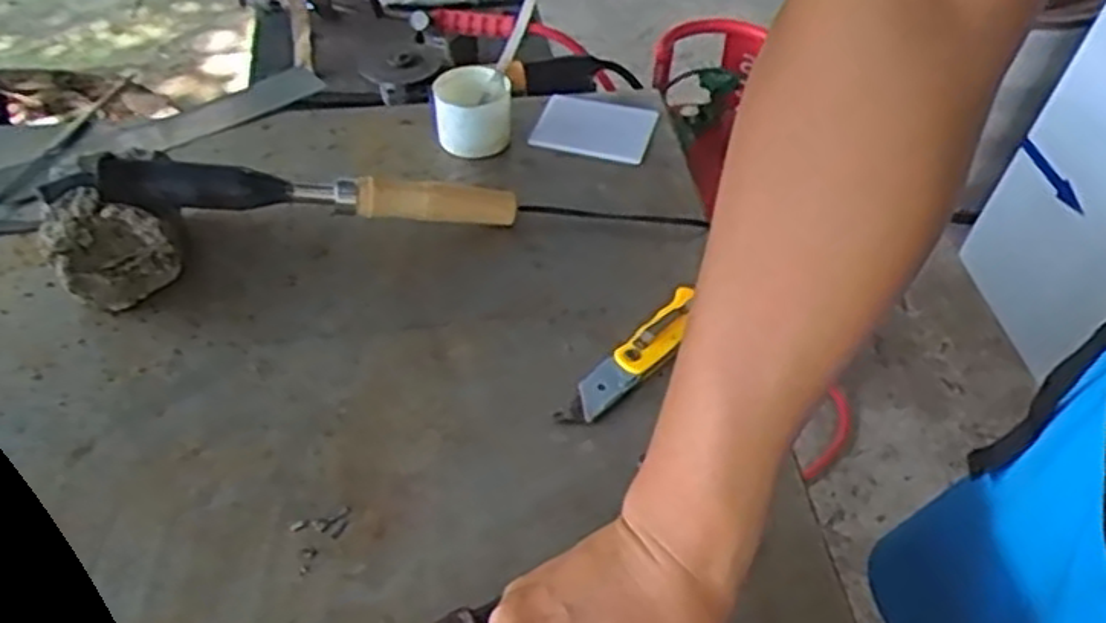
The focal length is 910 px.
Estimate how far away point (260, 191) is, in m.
0.642
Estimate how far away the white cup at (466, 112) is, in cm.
78.2
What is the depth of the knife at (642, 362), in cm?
61.0
